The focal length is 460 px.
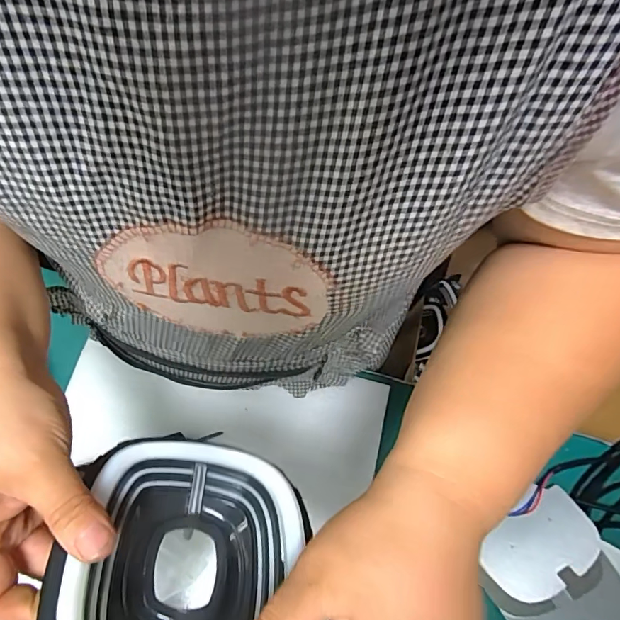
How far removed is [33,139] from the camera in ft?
0.600

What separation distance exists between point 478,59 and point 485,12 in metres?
0.012

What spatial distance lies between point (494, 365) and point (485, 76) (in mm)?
141

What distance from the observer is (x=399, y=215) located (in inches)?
8.34

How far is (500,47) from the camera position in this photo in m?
0.172

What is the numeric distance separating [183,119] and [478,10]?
0.328 feet

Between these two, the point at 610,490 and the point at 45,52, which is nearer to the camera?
the point at 45,52

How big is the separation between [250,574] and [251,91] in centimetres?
22.6

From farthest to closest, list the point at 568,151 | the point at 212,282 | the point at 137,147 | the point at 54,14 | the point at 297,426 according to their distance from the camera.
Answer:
the point at 297,426, the point at 212,282, the point at 568,151, the point at 137,147, the point at 54,14

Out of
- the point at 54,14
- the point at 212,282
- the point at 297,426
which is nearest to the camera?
the point at 54,14

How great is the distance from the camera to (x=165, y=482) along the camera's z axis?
249 millimetres

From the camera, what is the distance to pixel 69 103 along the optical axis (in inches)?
7.03

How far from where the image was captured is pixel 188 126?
18.0 centimetres

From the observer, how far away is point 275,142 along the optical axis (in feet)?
0.627

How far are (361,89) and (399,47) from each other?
0.016 m

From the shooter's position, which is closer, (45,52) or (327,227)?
(45,52)

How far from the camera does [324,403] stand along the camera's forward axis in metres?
0.529

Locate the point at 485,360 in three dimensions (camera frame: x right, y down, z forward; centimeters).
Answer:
(9.1, 3.0, 26.5)

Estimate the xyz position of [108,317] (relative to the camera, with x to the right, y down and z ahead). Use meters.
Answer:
(-0.145, 0.007, 0.314)

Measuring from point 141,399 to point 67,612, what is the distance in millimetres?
321

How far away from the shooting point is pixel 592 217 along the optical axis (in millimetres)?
248

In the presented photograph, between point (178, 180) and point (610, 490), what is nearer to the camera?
point (178, 180)

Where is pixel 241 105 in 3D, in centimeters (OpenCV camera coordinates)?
(-2.8, -7.3, 18.1)
